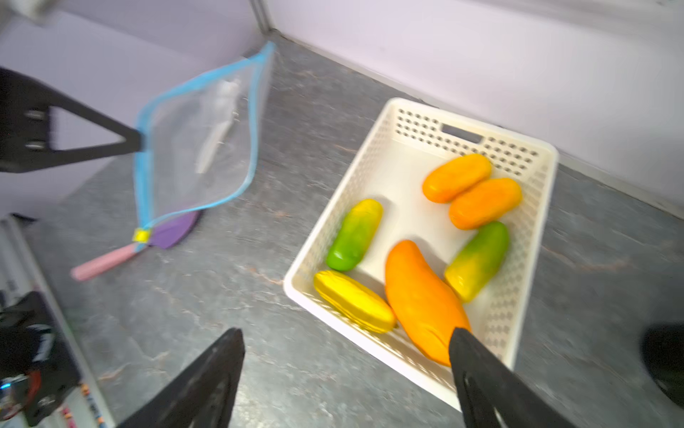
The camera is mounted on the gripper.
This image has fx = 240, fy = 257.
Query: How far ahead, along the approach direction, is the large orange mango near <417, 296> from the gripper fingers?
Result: About 158 mm.
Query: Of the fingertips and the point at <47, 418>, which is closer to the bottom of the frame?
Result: The point at <47, 418> is closer to the bottom edge than the fingertips.
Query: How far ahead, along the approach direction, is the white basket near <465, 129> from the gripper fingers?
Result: About 329 mm.
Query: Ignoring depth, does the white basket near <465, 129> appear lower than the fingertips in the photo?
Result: No.
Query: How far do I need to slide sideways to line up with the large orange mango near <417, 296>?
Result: 90 mm right, roughly.
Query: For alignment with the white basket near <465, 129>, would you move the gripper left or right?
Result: For the white basket near <465, 129>, it's right.
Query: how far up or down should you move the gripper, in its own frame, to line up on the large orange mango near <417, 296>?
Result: You'd move 136 mm down.
